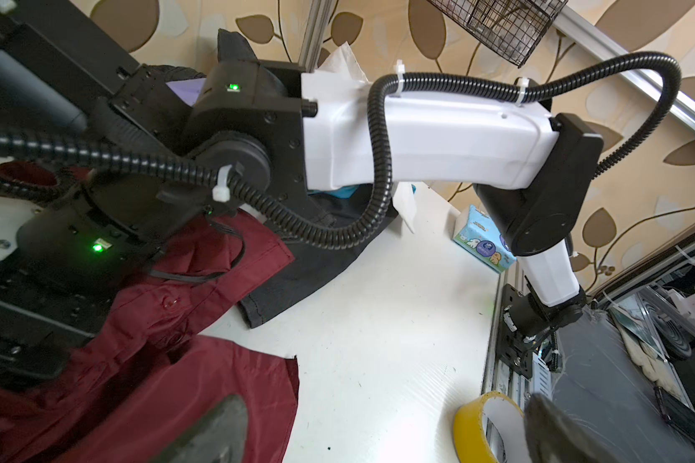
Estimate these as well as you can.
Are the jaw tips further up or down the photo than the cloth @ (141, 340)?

down

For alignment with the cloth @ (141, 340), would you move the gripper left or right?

left

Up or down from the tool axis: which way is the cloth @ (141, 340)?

down

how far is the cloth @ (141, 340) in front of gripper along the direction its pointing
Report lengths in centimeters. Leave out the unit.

9.7

